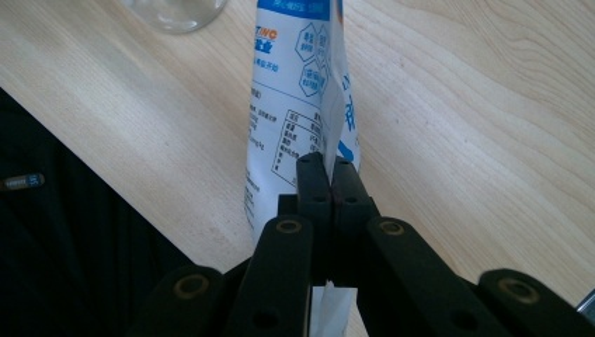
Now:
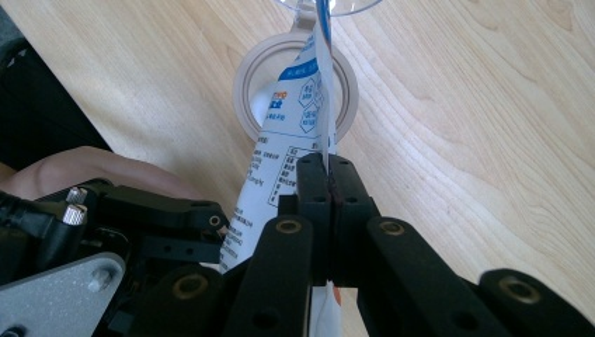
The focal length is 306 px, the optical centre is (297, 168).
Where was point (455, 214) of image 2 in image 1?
[411, 66]
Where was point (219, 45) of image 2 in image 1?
out of view
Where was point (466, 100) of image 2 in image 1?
out of view
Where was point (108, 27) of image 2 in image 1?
out of view
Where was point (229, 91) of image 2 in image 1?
out of view
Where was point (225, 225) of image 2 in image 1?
moved
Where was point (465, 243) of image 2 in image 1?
[430, 102]
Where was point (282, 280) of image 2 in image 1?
on the gripper
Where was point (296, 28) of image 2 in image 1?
out of view
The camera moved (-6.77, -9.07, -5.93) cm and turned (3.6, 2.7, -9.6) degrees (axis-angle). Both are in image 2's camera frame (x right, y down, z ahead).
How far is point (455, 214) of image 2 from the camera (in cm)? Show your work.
In image 1: (411, 66)
Lens distortion: small
Corrected for the turn = (411, 66) rotated by (-3.6, -2.7, 9.6) degrees = (406, 107)
Shift in y = 107 - 214 = -107 px
Pixels from centre = 107 - 168 = -61 px
Depth = (focal length · move down - pixels from centre · move ahead) / shift = (306 · (-9.07) - (-61) · (-5.93)) / (-107) = (-2775.42 - 361.73) / (-107) = -3137.15 / (-107) = 29.3 cm
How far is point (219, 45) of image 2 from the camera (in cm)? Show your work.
In image 1: out of view, so can't triangulate
Estimated depth ≈ 28.0 cm
